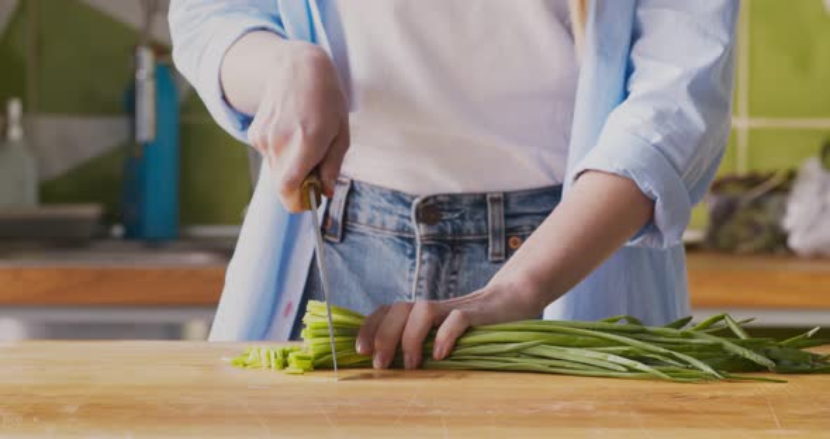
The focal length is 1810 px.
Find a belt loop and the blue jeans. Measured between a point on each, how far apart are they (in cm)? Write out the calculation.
Belt loop: at (495, 227), depth ~ 177.4 cm
Blue jeans: at (418, 244), depth ~ 178.3 cm
Offset in the image plane ~ 7.8 cm
Depth offset = 178.3 - 177.4 = 0.9 cm
Straight-line distance = sqrt(offset in the image plane**2 + depth offset**2) = sqrt(7.8**2 + 0.9**2) = 7.9 cm
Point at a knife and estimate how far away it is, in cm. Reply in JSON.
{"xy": [314, 204], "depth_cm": 152.0}
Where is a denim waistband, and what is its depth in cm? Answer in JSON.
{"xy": [436, 211], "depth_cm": 178.0}
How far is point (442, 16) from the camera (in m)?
1.797
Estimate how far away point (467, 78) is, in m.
1.796
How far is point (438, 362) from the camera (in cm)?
150.7
